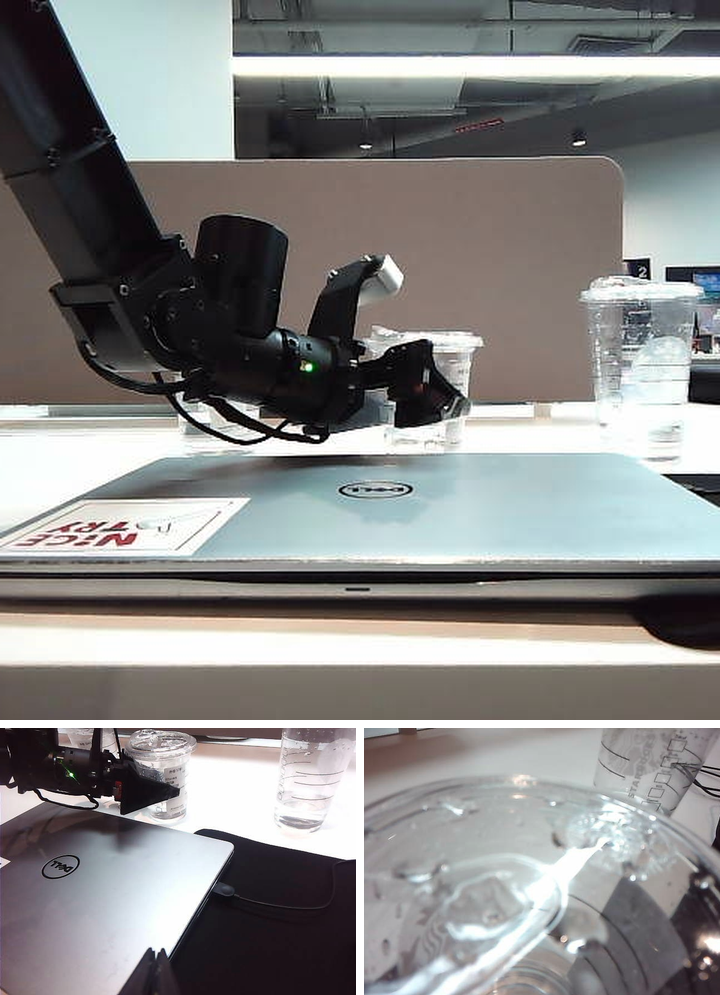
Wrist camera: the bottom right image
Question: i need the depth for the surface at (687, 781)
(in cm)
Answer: 20.3

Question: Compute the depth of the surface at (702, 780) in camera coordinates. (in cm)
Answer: 42.9

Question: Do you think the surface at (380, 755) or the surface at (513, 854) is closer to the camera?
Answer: surface at (513, 854)

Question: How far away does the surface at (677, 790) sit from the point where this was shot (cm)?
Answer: 20.8

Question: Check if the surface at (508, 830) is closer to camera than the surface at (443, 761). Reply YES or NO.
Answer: YES

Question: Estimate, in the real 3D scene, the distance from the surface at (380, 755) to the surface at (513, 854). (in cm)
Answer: 22.9

